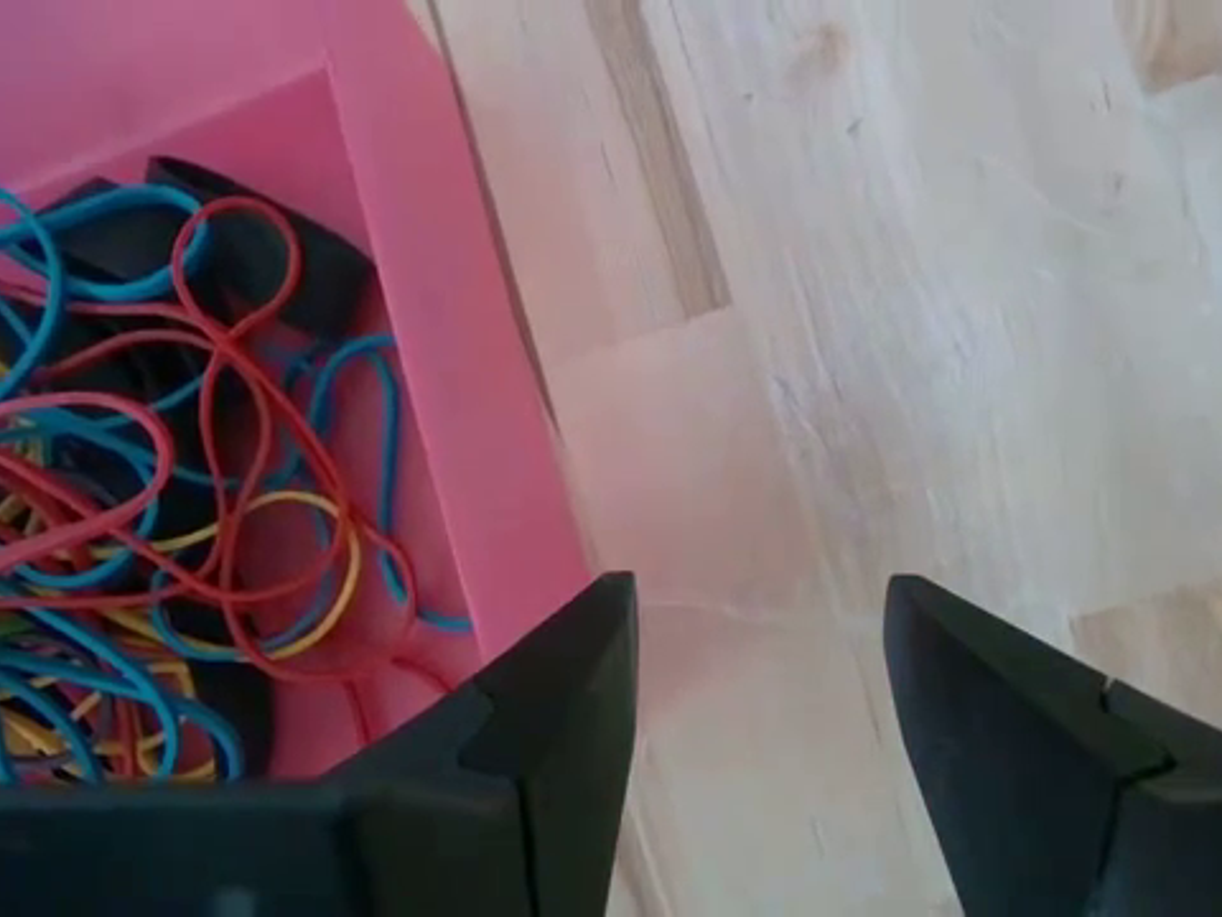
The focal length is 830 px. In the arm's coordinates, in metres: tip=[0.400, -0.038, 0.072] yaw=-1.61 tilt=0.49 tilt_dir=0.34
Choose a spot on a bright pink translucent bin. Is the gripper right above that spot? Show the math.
Bright pink translucent bin: pixel (39, 90)
Where the gripper would land: (798, 590)
Error right in the picture: about -0.177 m
Error up in the picture: about 0.117 m
Picture right, in the arm's axes = (cos(yaw), sin(yaw)) = (cos(-1.61), sin(-1.61)) = (-0.039, -0.999)
Picture up, in the arm's axes = (-sin(yaw), cos(yaw)) = (0.999, -0.039)
Move = error right * picture right + error up * picture up = -0.177 * (-0.039, -0.999) + 0.117 * (0.999, -0.039) = (0.124, 0.172) m
Goal = tip + move = (0.400, -0.038) + (0.124, 0.172) = (0.524, 0.134) m
Length of the move = sqrt(0.124^2 + 0.172^2) = 0.212 m
Lined up (within 0.02 m)? 0.212 >= 0.02, so no
